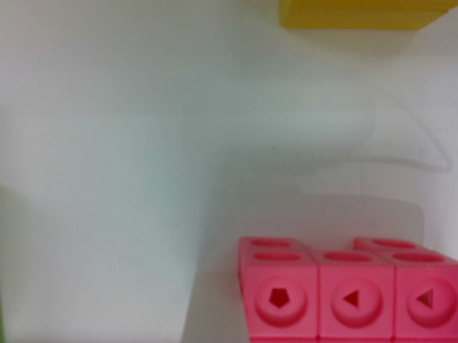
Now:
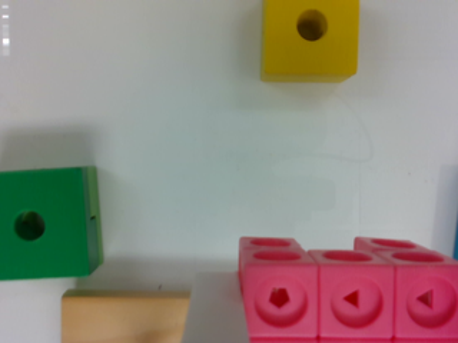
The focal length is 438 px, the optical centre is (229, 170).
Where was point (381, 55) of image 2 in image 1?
out of view
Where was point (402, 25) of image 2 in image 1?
out of view
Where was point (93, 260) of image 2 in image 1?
out of view
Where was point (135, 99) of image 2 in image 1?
[62, 57]
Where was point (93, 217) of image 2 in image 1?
out of view
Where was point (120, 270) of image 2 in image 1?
out of view
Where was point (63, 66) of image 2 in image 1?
out of view
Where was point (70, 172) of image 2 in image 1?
out of view
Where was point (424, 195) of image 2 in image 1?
out of view
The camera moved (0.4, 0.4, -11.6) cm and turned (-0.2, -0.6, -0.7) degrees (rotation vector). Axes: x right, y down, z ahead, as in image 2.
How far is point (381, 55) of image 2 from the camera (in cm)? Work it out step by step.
Match in image 1: out of view, so can't triangulate
Depth by eye ≈ 26.3 cm
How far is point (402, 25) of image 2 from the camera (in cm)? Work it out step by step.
Match in image 1: out of view, so can't triangulate
Depth by eye ≈ 26.2 cm
